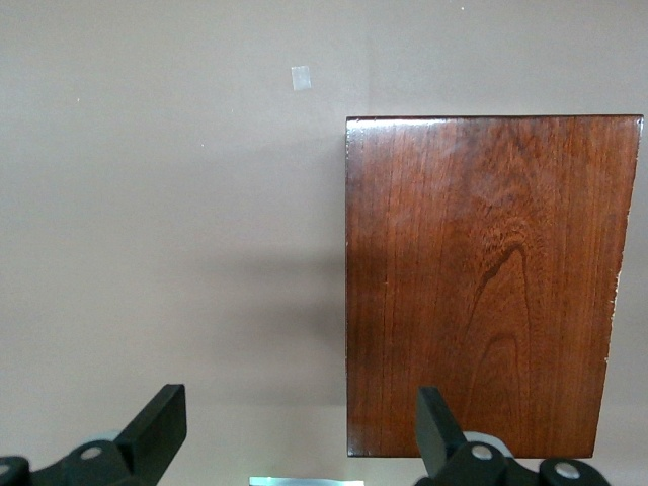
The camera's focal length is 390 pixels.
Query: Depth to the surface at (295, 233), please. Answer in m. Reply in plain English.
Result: The surface at (295, 233) sits about 0.577 metres away.
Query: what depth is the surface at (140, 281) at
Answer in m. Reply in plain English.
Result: Depth: 0.598 metres.
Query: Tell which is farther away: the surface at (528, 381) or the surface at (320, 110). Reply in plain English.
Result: The surface at (320, 110) sits farther back.
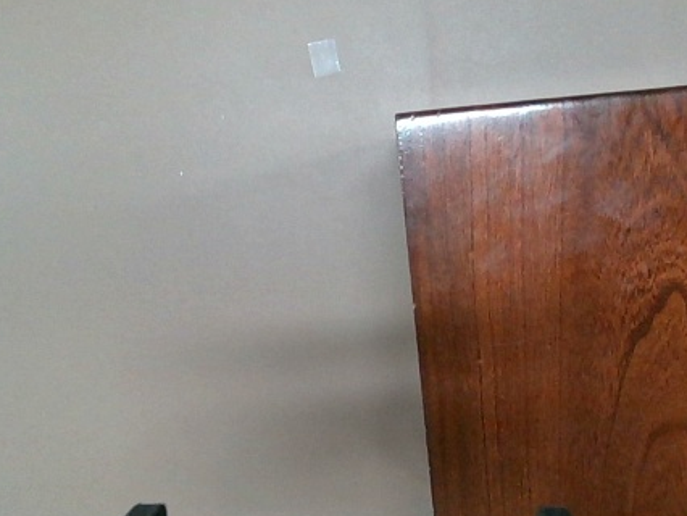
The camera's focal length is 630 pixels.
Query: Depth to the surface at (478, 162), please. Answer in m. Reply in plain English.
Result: The surface at (478, 162) sits about 0.360 metres away.
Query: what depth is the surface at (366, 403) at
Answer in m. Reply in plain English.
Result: Depth: 0.600 metres.
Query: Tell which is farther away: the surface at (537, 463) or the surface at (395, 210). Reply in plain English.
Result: The surface at (395, 210) sits farther back.
